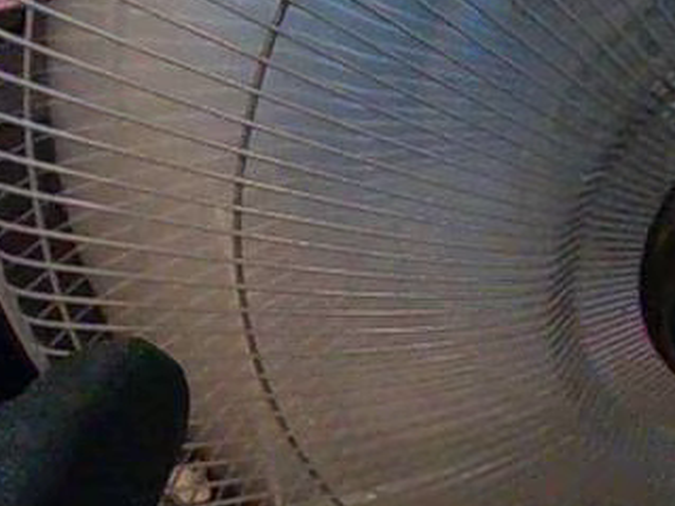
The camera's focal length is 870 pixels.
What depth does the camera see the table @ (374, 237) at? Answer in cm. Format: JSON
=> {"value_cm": null}
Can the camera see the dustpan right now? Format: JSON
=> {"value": false}
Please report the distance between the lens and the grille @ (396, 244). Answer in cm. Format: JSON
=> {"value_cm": 20.0}
